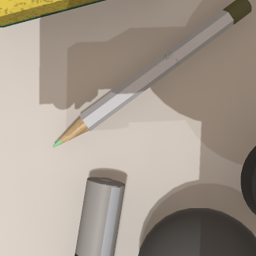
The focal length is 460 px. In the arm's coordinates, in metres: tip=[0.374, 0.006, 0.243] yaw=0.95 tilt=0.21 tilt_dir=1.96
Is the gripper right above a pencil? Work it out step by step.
Pencil: pixel (157, 69)
Going straight down, the gripper lands at: (79, 162)
Error right in the picture ≈ 0.043 m
Error up in the picture ≈ 0.052 m
Picture right, in the arm's axes = (cos(yaw), sin(yaw)) = (cos(0.95), sin(0.95)) = (0.582, 0.813)
Picture up, in the arm's axes = (-sin(yaw), cos(yaw)) = (-0.813, 0.582)
Move = error right * picture right + error up * picture up = 0.043 * (0.582, 0.813) + 0.052 * (-0.813, 0.582) = (-0.017, 0.065) m
New position = tip + move = (0.374, 0.006) + (-0.017, 0.065) = (0.357, 0.071) m
Length of the move = sqrt((-0.017)^2 + 0.065^2) = 0.067 m
Lined up (within 0.02 m)? 0.067 >= 0.02, so no
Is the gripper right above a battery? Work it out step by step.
Battery: pixel (98, 229)
Going straight down, the gripper lands at: (79, 162)
Error right in the picture ≈ 0.008 m
Error up in the picture ≈ -0.032 m
Picture right, in the arm's axes = (cos(yaw), sin(yaw)) = (cos(0.95), sin(0.95)) = (0.582, 0.813)
Picture up, in the arm's axes = (-sin(yaw), cos(yaw)) = (-0.813, 0.582)
Move = error right * picture right + error up * picture up = 0.008 * (0.582, 0.813) + (-0.032) * (-0.813, 0.582) = (0.031, -0.012) m
New position = tip + move = (0.374, 0.006) + (0.031, -0.012) = (0.405, -0.006) m
Length of the move = sqrt(0.031^2 + (-0.012)^2) = 0.033 m
Lined up (within 0.02 m)? 0.033 >= 0.02, so no
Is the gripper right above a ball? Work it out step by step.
Ball: pixel (201, 248)
Going straight down, the gripper lands at: (79, 162)
Error right in the picture ≈ 0.050 m
Error up in the picture ≈ -0.032 m
Picture right, in the arm's axes = (cos(yaw), sin(yaw)) = (cos(0.95), sin(0.95)) = (0.582, 0.813)
Picture up, in the arm's axes = (-sin(yaw), cos(yaw)) = (-0.813, 0.582)
Move = error right * picture right + error up * picture up = 0.050 * (0.582, 0.813) + (-0.032) * (-0.813, 0.582) = (0.055, 0.022) m
New position = tip + move = (0.374, 0.006) + (0.055, 0.022) = (0.429, 0.028) m
Length of the move = sqrt(0.055^2 + 0.022^2) = 0.059 m
Lined up (within 0.02 m)? 0.059 >= 0.02, so no
